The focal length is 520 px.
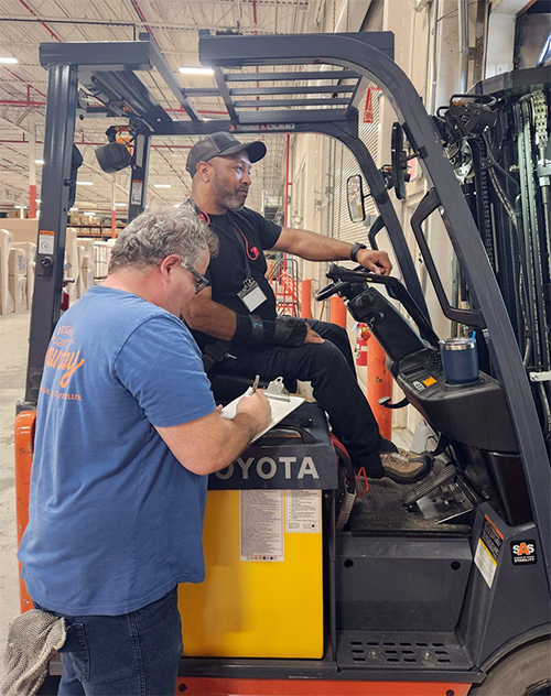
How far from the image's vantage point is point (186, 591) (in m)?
1.92

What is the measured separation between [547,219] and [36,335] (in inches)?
78.4

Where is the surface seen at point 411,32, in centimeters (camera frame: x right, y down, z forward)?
(111, -257, 426)

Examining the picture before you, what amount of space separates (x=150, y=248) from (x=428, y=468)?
1.70 m

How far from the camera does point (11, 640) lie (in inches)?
58.4

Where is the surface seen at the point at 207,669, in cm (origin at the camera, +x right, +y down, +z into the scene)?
(-25, 117, 190)

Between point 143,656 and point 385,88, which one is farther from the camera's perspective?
point 385,88

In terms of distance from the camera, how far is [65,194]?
6.44 ft

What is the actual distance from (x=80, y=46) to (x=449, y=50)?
2.40 metres

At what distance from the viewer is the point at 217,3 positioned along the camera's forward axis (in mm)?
10477

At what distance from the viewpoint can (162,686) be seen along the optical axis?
1539 millimetres

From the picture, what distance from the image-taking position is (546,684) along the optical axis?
1840 millimetres

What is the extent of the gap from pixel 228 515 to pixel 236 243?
1.28 m

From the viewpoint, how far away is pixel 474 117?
6.17 ft

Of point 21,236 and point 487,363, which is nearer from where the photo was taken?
point 487,363

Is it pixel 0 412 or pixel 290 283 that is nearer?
pixel 0 412

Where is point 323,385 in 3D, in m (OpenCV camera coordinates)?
(0.22, 0.18, 2.41)

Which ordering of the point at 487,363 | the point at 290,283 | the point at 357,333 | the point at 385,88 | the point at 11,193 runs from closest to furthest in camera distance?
the point at 385,88 → the point at 487,363 → the point at 357,333 → the point at 290,283 → the point at 11,193

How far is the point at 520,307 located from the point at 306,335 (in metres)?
0.92

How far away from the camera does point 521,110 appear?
1992 millimetres

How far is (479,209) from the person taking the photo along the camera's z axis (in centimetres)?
221

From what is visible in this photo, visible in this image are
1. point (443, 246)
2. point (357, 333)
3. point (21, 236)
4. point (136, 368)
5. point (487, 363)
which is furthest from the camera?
point (21, 236)

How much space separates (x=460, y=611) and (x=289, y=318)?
1.44m
